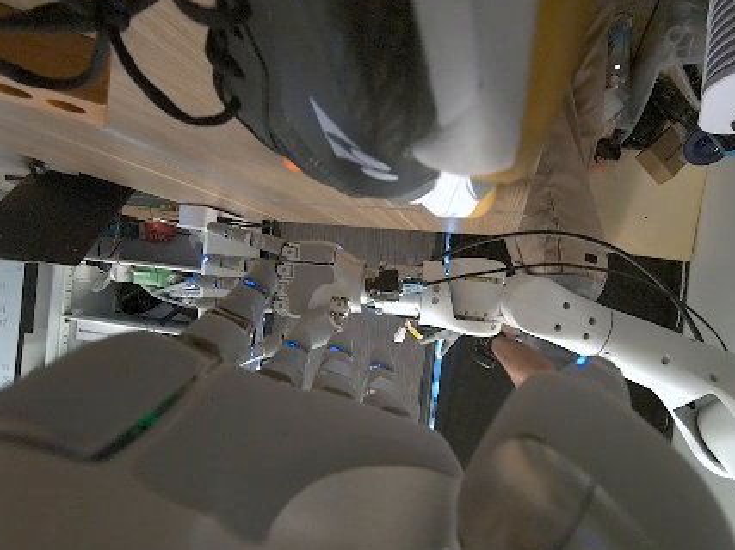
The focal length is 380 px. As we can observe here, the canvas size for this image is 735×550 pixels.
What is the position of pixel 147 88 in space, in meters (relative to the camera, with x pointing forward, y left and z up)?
(0.162, 0.084, 0.066)

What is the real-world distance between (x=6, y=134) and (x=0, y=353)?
172.9 cm

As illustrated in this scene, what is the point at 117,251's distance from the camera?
202.2 cm

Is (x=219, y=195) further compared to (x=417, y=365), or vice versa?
(x=417, y=365)

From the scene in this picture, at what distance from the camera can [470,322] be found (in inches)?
18.44

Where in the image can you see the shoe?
(377, 74)

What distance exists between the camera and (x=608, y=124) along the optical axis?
4.239 feet

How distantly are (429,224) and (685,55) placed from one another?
967mm

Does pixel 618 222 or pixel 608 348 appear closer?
pixel 608 348

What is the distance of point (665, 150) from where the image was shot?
4.282 ft

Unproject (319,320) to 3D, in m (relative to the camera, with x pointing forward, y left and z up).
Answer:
(0.482, 0.058, -0.054)

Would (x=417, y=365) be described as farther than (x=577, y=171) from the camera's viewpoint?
Yes

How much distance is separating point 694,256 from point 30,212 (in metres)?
2.037

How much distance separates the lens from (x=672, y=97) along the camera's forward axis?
1167 millimetres

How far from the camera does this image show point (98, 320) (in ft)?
6.708

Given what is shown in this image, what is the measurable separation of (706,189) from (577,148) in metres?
0.580

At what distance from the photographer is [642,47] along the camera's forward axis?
3.784ft

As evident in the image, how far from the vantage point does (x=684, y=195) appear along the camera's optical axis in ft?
4.603
